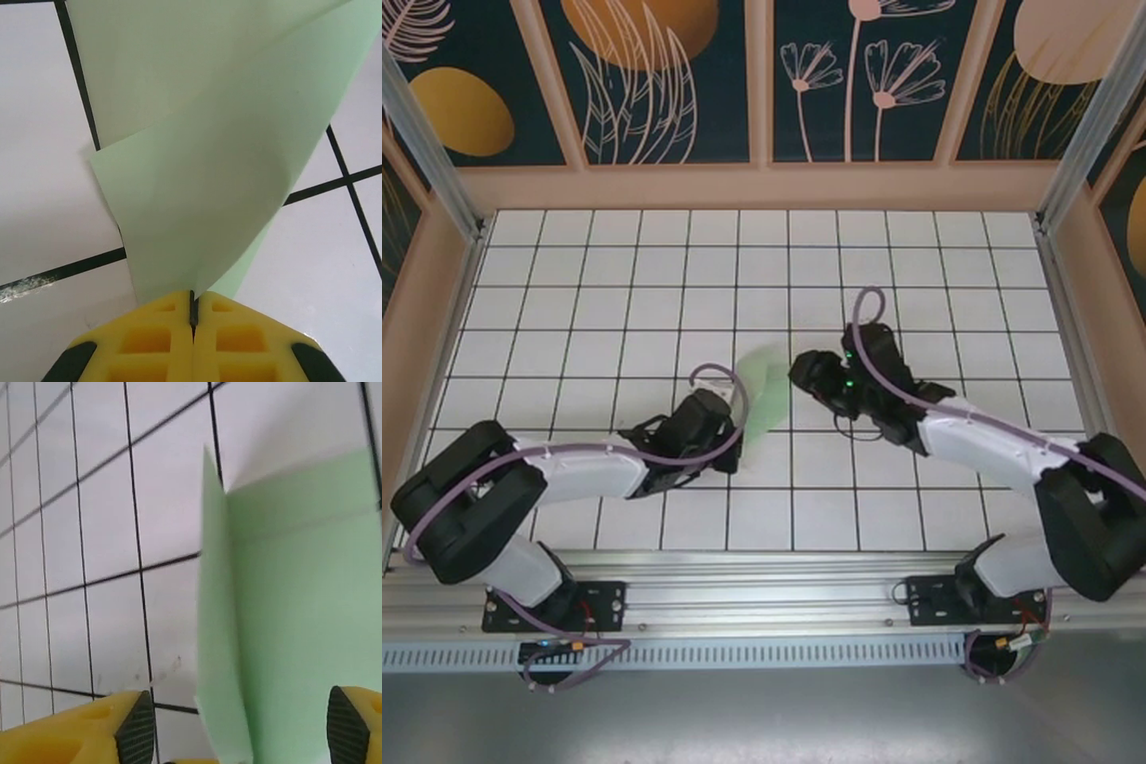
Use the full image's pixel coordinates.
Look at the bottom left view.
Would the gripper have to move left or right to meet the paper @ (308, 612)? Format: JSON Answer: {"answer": "right"}
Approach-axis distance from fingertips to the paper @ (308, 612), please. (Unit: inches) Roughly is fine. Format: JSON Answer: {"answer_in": 4}
